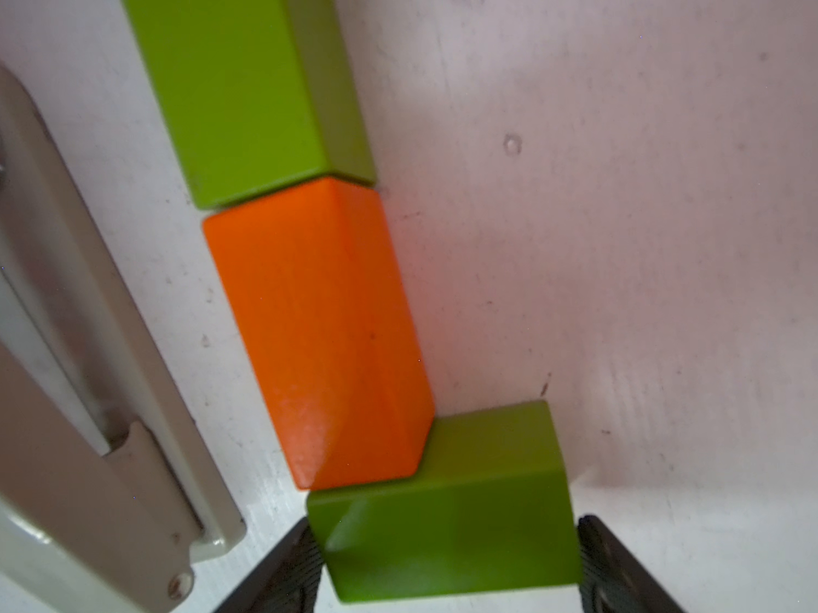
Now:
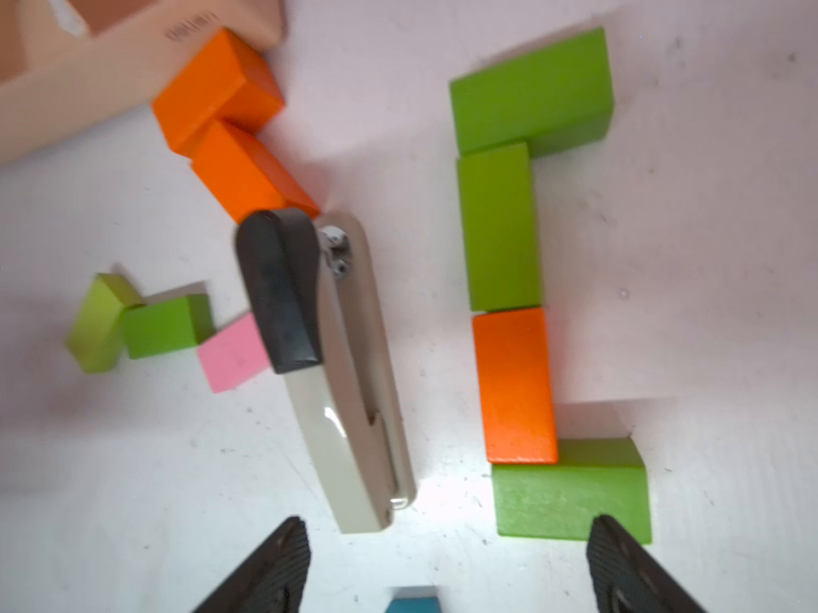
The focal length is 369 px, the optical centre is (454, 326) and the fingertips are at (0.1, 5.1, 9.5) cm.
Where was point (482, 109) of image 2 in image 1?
out of view
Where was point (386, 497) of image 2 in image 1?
[175, 555]
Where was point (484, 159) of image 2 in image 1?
out of view
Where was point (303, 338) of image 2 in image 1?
out of view
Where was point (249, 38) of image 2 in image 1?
out of view
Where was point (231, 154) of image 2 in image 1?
out of view
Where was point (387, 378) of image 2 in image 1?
[142, 362]
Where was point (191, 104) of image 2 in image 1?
out of view
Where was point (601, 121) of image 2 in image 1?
out of view
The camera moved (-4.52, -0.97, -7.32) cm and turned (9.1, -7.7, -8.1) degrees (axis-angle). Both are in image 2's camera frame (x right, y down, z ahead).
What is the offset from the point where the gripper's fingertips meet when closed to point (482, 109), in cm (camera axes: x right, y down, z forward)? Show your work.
Match in image 1: out of view, so can't triangulate
Depth by eye ≈ 15.0 cm
Right of the camera ≈ 1.1 cm
Down from the camera ≈ -8.3 cm
From the fingertips = (right, down, depth) - fingertips = (1.1, -8.3, 15.0) - (0.1, 5.1, 9.5) = (1.0, -13.4, 5.5) cm
Would closing now pinch that exact spot? no
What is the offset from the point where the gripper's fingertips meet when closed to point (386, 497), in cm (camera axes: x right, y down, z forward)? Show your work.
Match in image 1: (175, 555)
Lens distortion: small
Corrected for the turn = (175, 555) rotated by (-9.1, 7.7, 8.1) degrees = (190, 576)
Disparity in x = 190 - 386 = -196 px
Pixels from centre = 190 - 454 = -264 px
Depth = (focal length * move right - pixels from centre * move ahead) / disparity = (369 * (-4.52) - (-264) * (-7.32)) / (-196) = (-1667.88 - 1932.48) / (-196) = -3600.36 / (-196) = 18.4 cm
Right of the camera ≈ -3.4 cm
Down from the camera ≈ 7.9 cm
From the fingertips = (right, down, depth) - fingertips = (-3.4, 7.9, 18.4) - (0.1, 5.1, 9.5) = (-3.5, 2.8, 8.9) cm
Would closing now pinch that exact spot? no
